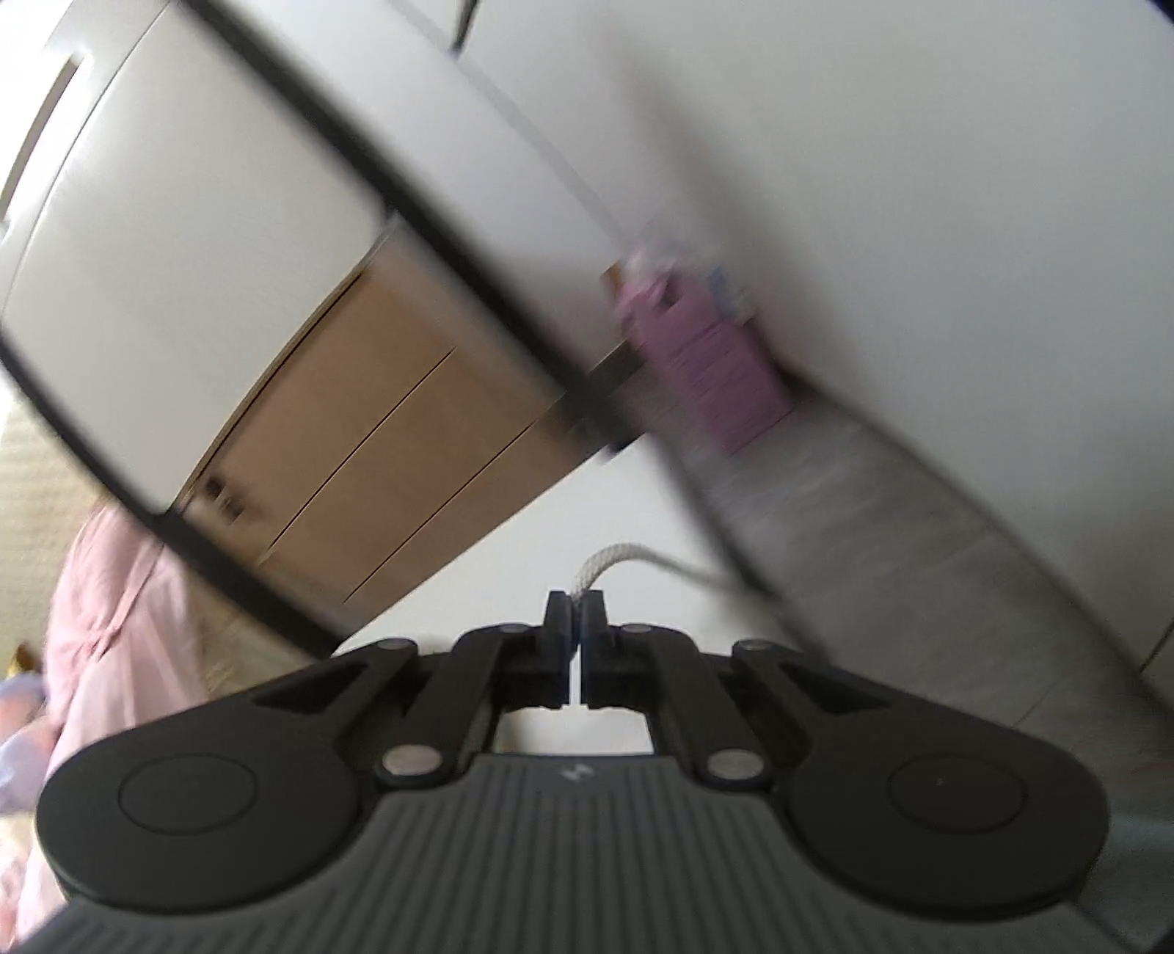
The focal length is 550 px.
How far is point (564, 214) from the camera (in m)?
1.011
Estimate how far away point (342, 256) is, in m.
0.270
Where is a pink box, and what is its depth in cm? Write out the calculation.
Position in the image: (703, 356)
Edges: (667, 384), (736, 323)
Apparent size = √((736 − 667)² + (384 − 323)²) = 92 px
Physical size ≈ 13.1 cm
Depth = focal length × physical size ÷ apparent size = 550 × 13.1 ÷ 92 = 78.3 cm
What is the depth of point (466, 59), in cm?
75.7
